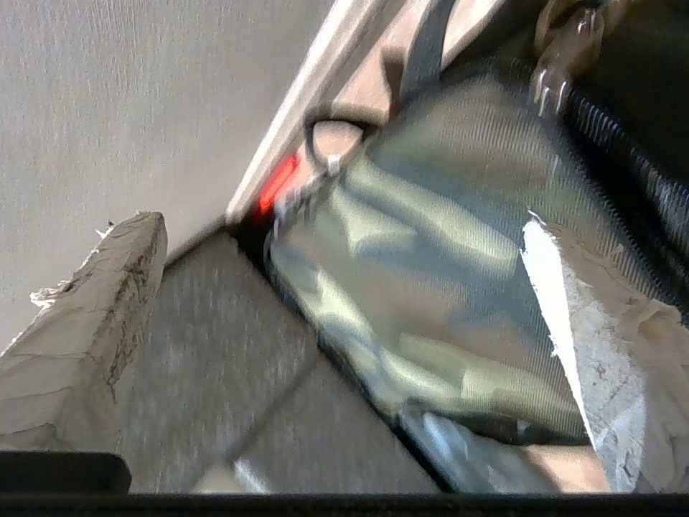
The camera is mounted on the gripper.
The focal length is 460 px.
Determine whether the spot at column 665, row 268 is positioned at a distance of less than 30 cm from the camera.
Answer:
Yep.
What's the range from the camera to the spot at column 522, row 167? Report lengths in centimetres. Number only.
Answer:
18.6
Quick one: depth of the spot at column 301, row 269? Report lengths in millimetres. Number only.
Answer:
338
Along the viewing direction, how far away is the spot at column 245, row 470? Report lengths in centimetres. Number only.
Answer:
65.9
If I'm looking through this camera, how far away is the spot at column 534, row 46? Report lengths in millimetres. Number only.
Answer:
160
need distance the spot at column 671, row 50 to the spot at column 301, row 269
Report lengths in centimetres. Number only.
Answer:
24.1
